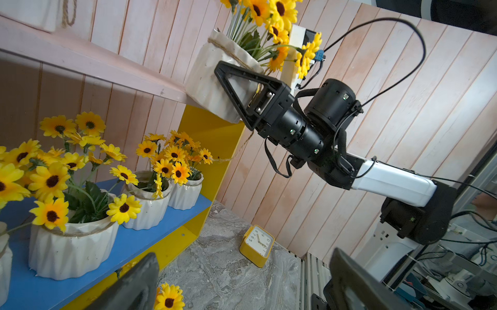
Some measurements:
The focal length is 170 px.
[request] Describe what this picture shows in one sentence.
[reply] A black and white robot arm grips a white pot of yellow flowers near a blue shelf holding more potted yellow flowers, with a pale wood-panelled wall behind.
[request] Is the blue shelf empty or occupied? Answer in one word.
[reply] Occupied
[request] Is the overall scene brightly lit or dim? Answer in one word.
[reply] Dim
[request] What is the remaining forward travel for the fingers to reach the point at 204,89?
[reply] 16 centimeters
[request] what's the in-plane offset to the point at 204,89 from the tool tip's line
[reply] Left: 5 centimeters, then up: 6 centimeters
